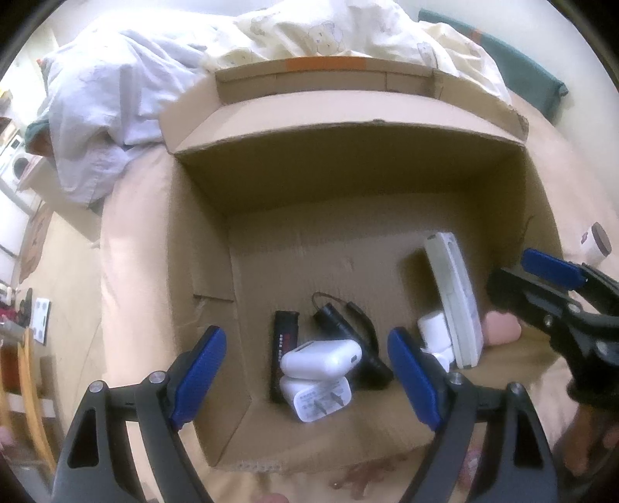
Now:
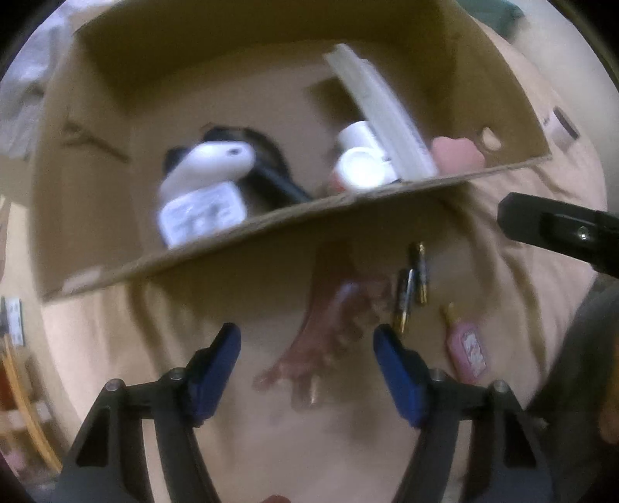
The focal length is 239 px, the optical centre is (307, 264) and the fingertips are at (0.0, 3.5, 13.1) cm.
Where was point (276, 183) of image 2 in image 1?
[375, 369]
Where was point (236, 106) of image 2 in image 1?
[338, 273]
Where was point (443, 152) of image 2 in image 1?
[492, 325]
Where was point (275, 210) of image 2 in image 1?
[372, 392]
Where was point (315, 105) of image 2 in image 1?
[405, 282]
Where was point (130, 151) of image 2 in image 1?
[234, 288]
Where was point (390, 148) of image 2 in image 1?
[454, 337]
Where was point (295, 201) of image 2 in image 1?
[385, 381]
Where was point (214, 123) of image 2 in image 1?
[319, 292]
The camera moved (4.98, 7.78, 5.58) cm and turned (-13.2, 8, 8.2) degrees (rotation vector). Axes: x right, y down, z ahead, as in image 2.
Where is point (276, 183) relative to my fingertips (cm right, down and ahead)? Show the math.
Match in image 1: (375, 369)
Lens distortion: too large to triangulate
Depth by eye: about 13.6 cm
Right of the camera: about -1.8 cm
Down from the camera: about -4.8 cm
Offset = (right, down, depth) - fingertips = (-1.8, -4.8, 13.6) - (0.0, 3.5, 13.1) = (-1.8, -8.3, 0.5) cm
Would closing now pinch that exact spot? no
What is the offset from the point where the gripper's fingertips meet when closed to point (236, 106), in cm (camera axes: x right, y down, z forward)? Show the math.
Match in image 1: (338, 273)
Lens distortion: too large to triangulate
Depth by eye: about 14.5 cm
Right of the camera: about -5.3 cm
Down from the camera: about -11.9 cm
Offset = (right, down, depth) - fingertips = (-5.3, -11.9, 14.5) - (0.0, 3.5, 13.1) = (-5.3, -15.4, 1.4) cm
Would closing now pinch that exact spot? no
